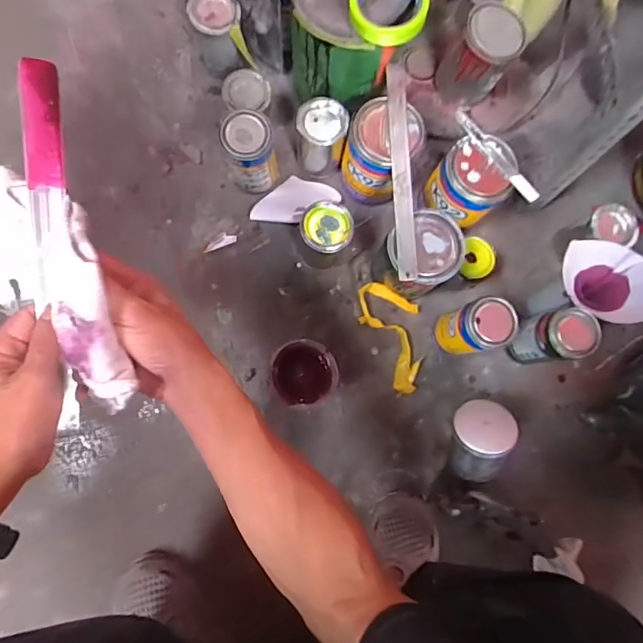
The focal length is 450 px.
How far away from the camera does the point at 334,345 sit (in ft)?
2.335

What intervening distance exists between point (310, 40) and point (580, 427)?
0.676 meters

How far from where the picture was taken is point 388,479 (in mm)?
671

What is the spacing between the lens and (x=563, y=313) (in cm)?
57.7

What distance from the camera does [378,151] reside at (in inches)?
24.30

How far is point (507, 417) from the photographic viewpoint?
56.0 cm

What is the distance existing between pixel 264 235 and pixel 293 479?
439 millimetres

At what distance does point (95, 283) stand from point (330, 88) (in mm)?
487

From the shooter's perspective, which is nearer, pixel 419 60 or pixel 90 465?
pixel 90 465

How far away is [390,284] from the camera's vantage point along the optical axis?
0.678 metres

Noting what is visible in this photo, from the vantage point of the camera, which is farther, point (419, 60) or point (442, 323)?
point (419, 60)

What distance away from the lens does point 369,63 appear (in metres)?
0.597

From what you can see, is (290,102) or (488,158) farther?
(290,102)

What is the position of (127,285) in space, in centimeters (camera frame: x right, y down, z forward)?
(-15.3, -2.8, 36.0)

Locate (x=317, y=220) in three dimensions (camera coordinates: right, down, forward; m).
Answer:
(-0.005, -0.141, 0.634)

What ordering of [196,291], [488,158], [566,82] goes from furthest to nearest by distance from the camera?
[566,82] > [196,291] > [488,158]

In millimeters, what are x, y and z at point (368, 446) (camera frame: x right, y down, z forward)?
(71, 189, 685)

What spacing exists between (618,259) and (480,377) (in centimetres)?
24.5

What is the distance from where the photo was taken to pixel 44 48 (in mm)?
741

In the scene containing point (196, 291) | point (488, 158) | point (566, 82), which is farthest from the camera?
point (566, 82)

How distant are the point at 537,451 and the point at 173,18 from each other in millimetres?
912

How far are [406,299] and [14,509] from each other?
61.6cm

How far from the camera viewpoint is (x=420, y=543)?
2.039ft
